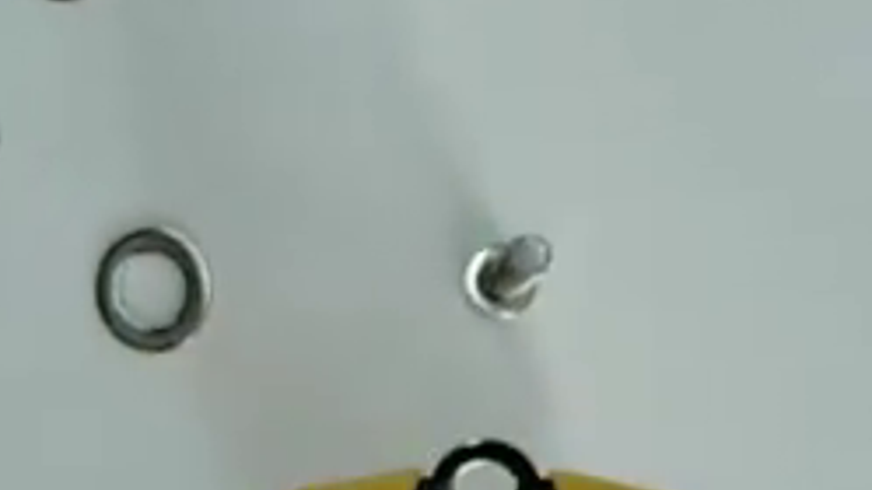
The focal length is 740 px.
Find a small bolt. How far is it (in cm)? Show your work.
Pixel: (516, 271)
Endpoints: (475, 307), (542, 240)
Span in the image = √((542 - 475)² + (307 - 240)²) = 95 px
Real span ≈ 2.7 cm
Distance from the camera = focal length · real span / span in the image = 740 · 2.7 / 95 = 21.0 cm
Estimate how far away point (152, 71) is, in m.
0.21
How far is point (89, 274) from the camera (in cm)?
19.6
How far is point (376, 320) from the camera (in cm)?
19.7
